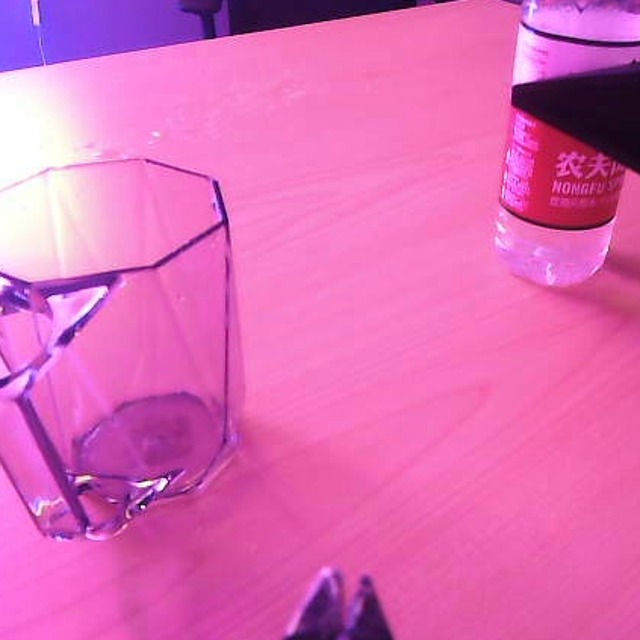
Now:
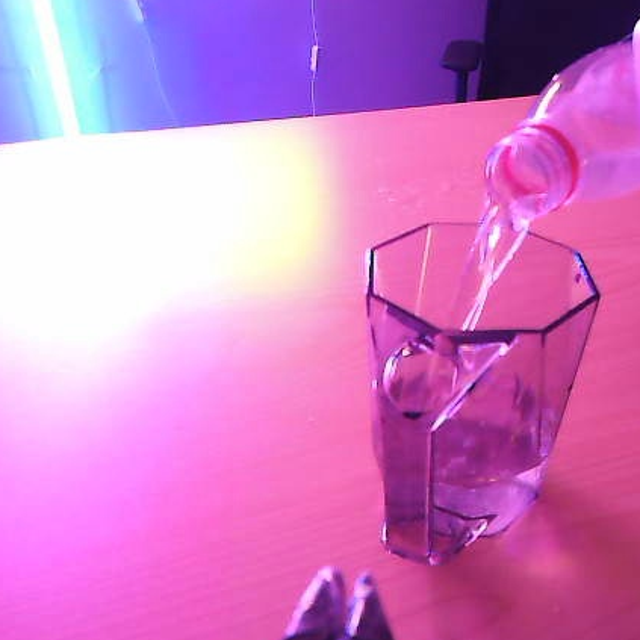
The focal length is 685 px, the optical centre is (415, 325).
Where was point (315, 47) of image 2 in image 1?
out of view
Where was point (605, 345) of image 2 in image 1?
[321, 277]
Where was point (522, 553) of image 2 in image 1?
[223, 500]
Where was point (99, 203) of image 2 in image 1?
out of view
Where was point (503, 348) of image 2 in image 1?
[100, 292]
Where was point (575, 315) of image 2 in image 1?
[196, 244]
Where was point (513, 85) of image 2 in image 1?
[264, 28]
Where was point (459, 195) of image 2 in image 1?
[172, 143]
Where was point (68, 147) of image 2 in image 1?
out of view
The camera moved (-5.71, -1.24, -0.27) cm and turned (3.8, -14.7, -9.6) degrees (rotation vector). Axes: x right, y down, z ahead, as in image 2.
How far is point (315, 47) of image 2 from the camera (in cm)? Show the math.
Same point in image 1: out of view, so can't triangulate
Depth by eye ≈ 175.6 cm
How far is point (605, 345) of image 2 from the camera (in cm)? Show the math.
Same point in image 1: (321, 277)
Lens distortion: small
With the camera's turn undone = (321, 277) rotated by (-3.8, 14.7, 9.6) degrees = (502, 322)
Disparity in x = 502 − 605 = -103 px
Pixels from centre = 502 − 415 = 87 px
Depth = (focal length × move right − pixels from centre × move ahead) ÷ disparity = (685 × (-5.71) − 87 × (-0.27)) ÷ (-103) = (-3911.35 − (-23.49)) ÷ (-103) = -3887.86 ÷ (-103) = 37.7 cm
